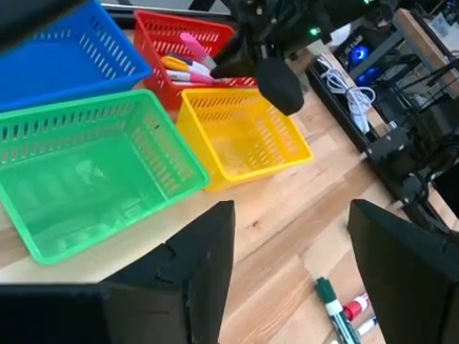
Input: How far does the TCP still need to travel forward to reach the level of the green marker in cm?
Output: around 20 centimetres
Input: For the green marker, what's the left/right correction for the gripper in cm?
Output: 7 centimetres to the right
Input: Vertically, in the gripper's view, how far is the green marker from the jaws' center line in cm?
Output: 25 centimetres down
